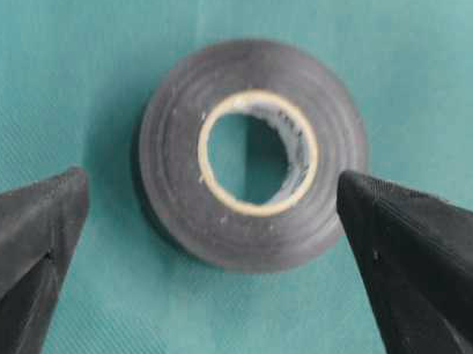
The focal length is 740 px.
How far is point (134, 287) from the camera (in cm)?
21.9
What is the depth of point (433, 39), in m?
0.26
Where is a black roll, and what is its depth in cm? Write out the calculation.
Pixel: (266, 80)
Edges: (210, 263), (290, 46)
Apparent size = √((290 − 210)² + (263 − 46)²) = 231 px
Actual size ≈ 6.9 cm
Distance = focal length × actual size / apparent size = 740 × 6.9 / 231 = 22.1 cm
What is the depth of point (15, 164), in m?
0.21
